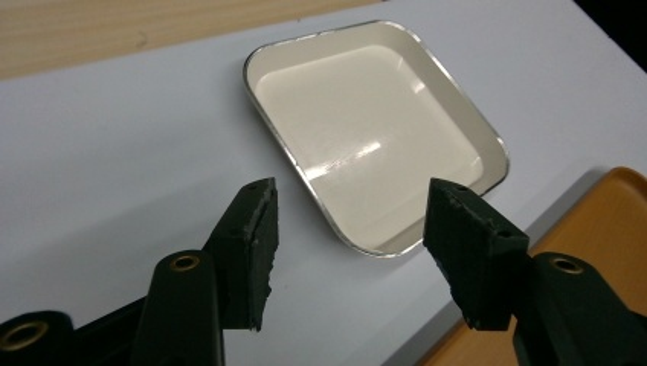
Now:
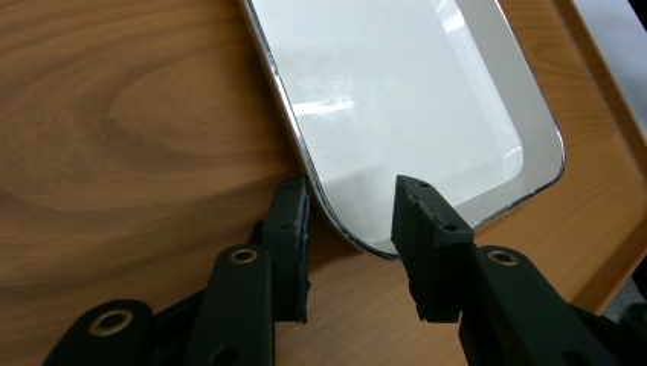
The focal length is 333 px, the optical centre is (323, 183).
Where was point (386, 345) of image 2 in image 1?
out of view
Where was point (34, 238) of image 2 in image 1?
out of view
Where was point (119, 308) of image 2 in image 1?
on the gripper
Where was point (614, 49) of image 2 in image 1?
out of view
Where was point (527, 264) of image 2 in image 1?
on the gripper
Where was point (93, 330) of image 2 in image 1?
on the gripper
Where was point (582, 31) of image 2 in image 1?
out of view
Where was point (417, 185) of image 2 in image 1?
on the gripper
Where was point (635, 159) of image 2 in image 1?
out of view
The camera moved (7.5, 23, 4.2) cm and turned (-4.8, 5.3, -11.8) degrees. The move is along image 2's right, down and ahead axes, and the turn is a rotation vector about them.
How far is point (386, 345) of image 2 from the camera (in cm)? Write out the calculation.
In image 1: out of view, so can't triangulate
Depth by eye ≈ 11.7 cm
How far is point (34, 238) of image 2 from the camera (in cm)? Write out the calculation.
In image 1: out of view, so can't triangulate
Depth by eye ≈ 8.2 cm
